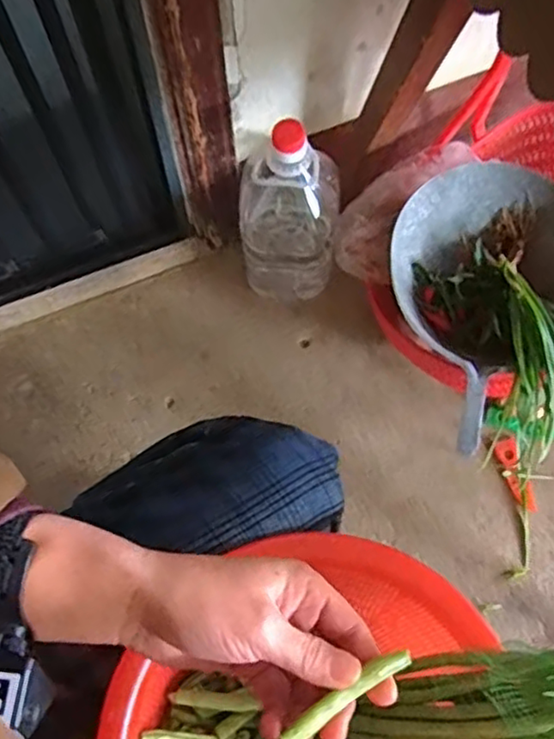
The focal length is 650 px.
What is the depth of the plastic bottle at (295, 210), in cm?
80.5
